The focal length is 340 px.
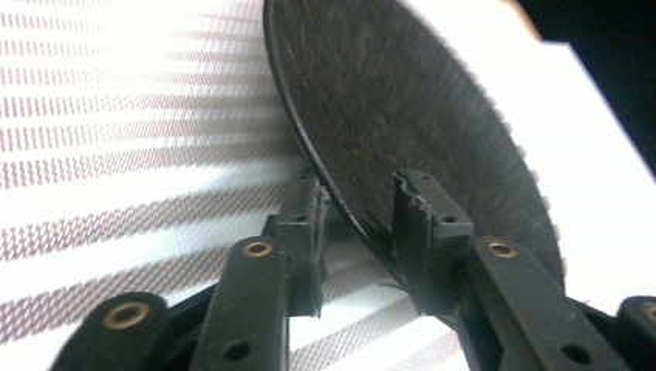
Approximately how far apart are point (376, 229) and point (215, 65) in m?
0.111

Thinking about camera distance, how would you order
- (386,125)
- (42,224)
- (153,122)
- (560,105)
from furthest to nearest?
1. (560,105)
2. (386,125)
3. (153,122)
4. (42,224)

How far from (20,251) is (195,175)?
0.057m

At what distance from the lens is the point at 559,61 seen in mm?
385

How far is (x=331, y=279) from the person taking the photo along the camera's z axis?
0.145m

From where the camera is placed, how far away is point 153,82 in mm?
141

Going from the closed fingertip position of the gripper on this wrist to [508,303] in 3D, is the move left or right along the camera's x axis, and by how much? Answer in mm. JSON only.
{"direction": "right", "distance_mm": 21}

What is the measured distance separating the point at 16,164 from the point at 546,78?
42.1cm

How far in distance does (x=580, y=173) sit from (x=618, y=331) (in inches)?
11.70

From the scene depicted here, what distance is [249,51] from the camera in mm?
173

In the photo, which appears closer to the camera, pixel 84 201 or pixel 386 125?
pixel 84 201

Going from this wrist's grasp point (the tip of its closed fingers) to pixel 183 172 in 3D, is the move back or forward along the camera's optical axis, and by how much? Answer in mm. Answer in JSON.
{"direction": "forward", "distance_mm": 18}

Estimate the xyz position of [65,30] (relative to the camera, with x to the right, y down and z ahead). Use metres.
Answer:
(-0.105, -0.062, 0.133)

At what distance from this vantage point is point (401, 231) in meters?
0.098

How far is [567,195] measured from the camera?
0.888ft

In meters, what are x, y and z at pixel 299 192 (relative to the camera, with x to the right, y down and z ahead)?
(-0.008, 0.002, 0.091)

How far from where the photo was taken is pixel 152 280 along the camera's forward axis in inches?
4.45

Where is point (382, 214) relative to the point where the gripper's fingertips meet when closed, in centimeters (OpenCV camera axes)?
(1.5, 0.5, 3.6)

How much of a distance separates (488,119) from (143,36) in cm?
20.4

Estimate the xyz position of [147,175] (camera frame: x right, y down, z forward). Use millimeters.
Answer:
(-68, -4, 126)

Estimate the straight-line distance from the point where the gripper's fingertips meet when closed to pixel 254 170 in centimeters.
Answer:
5.5

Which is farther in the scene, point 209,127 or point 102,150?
point 209,127

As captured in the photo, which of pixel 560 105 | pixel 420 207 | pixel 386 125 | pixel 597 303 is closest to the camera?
pixel 420 207

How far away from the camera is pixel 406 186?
0.318 ft

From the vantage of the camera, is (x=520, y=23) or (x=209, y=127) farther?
(x=520, y=23)

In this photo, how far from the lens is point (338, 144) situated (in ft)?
0.487

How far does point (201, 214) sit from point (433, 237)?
0.090 meters
